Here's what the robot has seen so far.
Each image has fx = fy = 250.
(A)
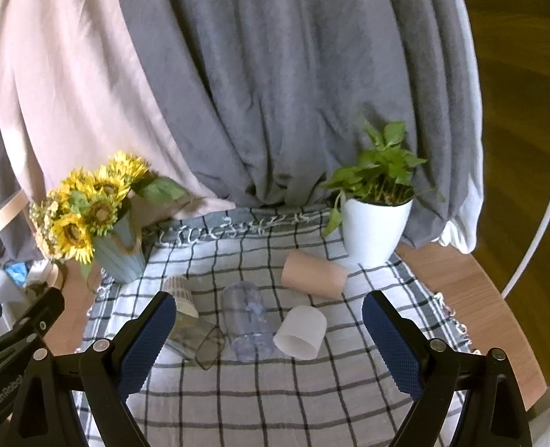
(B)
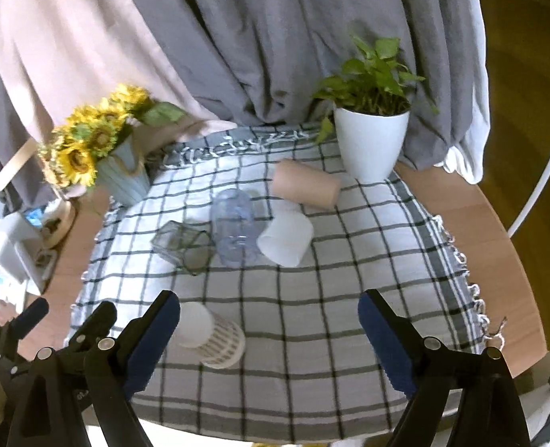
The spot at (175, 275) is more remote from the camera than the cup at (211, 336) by 0.154 m.
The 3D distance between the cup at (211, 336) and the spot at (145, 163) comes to 0.532 m.
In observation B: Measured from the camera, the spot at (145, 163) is 0.587 m away.
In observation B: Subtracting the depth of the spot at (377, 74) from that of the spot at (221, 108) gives 0.301 m.
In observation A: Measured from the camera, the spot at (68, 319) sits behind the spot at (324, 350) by 0.058 m.
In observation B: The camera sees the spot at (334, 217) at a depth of 0.417 m.
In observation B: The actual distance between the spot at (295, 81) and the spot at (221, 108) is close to 0.237 m.
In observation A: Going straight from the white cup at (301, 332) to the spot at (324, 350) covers 0.073 m.
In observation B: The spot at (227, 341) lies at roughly 0.266 m from the camera.
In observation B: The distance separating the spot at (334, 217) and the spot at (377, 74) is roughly 0.248 m.
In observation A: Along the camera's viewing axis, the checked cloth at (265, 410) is 0.269 m out.
